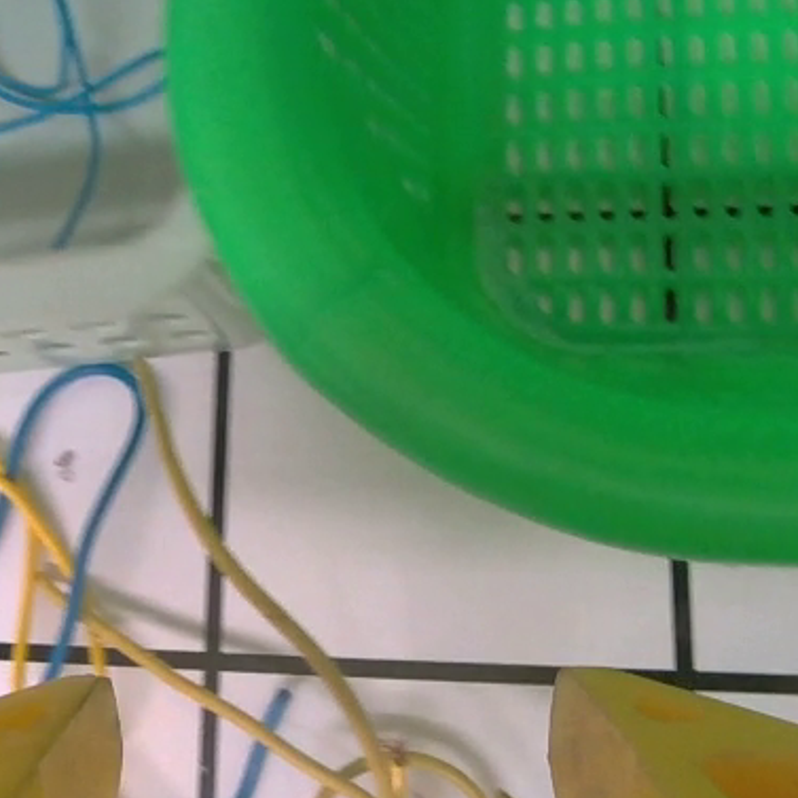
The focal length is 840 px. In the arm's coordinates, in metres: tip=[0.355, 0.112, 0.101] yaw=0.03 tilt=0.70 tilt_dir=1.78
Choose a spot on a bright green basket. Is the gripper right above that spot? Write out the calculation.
Bright green basket: pixel (339, 208)
Where the gripper would land: (392, 658)
Gap right in the image ≈ 0.003 m
Gap up in the image ≈ 0.058 m
Image right, in the arm's axes = (cos(yaw), sin(yaw)) = (cos(0.03), sin(0.03)) = (1.000, 0.030)
Image up, in the arm's axes = (-sin(yaw), cos(yaw)) = (-0.030, 1.000)
Move = gap right · image right + gap up · image up = 0.003 · (1.000, 0.030) + 0.058 · (-0.030, 1.000) = (0.001, 0.058) m
Goal = tip + move = (0.355, 0.112) + (0.001, 0.058) = (0.356, 0.170) m
Length of the move = √(0.001² + 0.058²) = 0.058 m
Lined up (within 0.02 m)? 0.058 ≥ 0.02, so no
